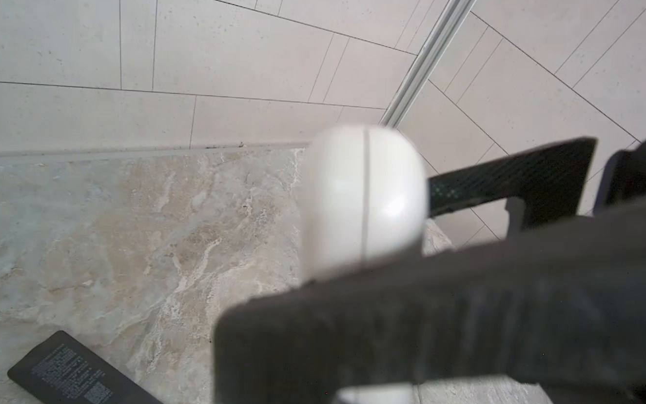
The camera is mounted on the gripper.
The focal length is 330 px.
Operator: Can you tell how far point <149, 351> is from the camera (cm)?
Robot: 31.0 cm
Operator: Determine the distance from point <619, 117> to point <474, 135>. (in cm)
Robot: 22.6 cm
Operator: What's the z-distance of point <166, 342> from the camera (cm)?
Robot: 32.2 cm
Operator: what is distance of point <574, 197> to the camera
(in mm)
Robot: 94 mm
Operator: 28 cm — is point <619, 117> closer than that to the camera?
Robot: no
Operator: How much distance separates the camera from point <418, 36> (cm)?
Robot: 68.9 cm
